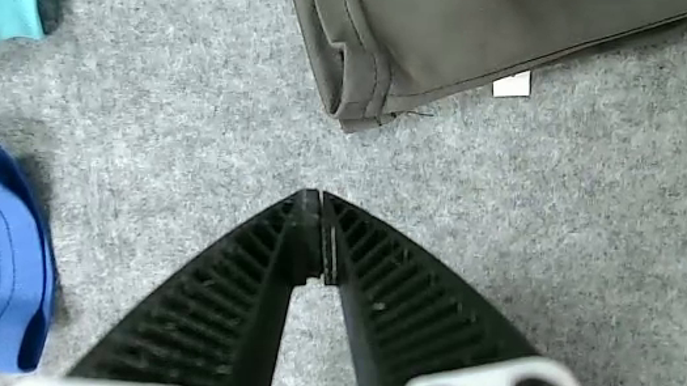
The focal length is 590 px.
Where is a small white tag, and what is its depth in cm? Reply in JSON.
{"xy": [510, 87], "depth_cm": 22.4}
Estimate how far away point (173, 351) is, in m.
0.087
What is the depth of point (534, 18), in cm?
22.0
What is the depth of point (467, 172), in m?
0.230
